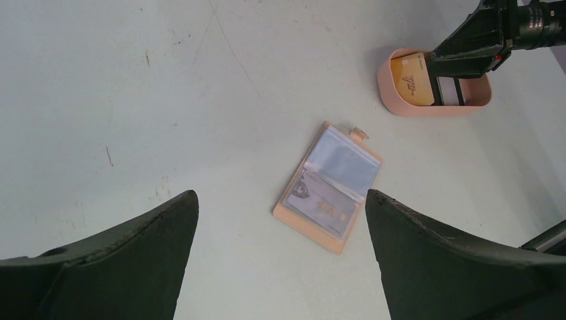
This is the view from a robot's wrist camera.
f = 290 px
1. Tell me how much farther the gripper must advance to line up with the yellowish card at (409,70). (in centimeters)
31.7
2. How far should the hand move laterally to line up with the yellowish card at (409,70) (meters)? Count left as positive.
-0.201
